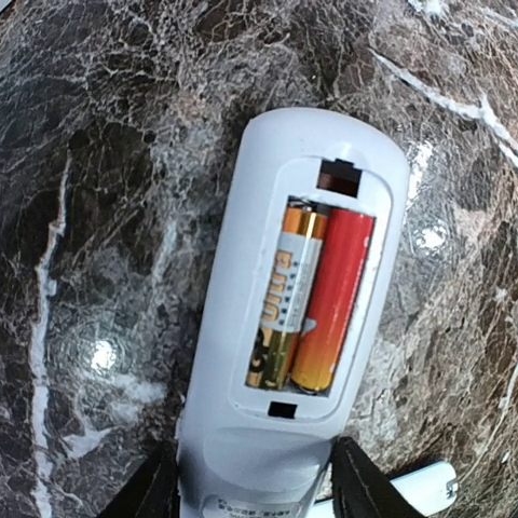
### Is 100 mm more than the distance from the fingertips to the open remote at <268, 140>? Reply YES or NO.
YES.

### Test item: indicate whether the red battery at <335, 291> is located left or right of the gripper.
right

### to reach the gold battery at <284, 302> the gripper should move how much each direction in its frame
(in millimetres) Just the number. Count right and up and forward as positive.
5, 46, 7

### How far is the red battery at <335, 291> beyond where the jaws currently end, along the gripper axis in millimetres? Just the number.
8

### wrist camera: gripper needs up or down to point at the red battery at <335, 291>?
up

